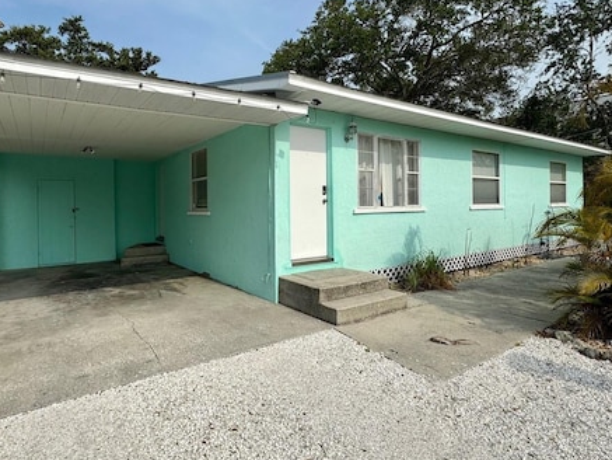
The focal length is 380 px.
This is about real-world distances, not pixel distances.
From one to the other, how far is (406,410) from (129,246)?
28.3 ft

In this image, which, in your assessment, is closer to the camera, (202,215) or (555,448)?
(555,448)

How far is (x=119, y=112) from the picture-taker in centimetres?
484

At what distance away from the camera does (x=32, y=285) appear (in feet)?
21.5

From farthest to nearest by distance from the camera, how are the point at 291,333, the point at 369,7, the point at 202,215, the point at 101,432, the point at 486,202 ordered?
the point at 369,7, the point at 486,202, the point at 202,215, the point at 291,333, the point at 101,432

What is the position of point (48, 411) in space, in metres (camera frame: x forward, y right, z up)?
(2.66, -1.86, -1.30)

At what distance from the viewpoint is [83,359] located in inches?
138

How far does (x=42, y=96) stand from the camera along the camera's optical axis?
3722 millimetres

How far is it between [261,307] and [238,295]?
795 mm

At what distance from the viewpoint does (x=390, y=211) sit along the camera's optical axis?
6755mm

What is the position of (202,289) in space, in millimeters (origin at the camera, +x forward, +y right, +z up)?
(6321, -1775, -990)

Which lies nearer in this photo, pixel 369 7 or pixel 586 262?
pixel 586 262

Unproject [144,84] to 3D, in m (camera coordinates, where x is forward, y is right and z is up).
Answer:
(3.60, -1.64, 1.47)

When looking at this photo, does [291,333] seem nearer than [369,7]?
Yes

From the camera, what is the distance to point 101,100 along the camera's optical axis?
157 inches

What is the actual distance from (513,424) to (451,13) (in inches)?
625

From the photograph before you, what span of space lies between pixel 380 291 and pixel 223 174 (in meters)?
3.23

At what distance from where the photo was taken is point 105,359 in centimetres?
352

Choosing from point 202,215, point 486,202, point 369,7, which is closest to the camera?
point 202,215

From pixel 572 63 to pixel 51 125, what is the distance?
64.7ft

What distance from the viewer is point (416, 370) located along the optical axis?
11.6 feet

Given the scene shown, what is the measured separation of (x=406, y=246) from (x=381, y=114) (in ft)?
8.18

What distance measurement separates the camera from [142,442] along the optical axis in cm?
239
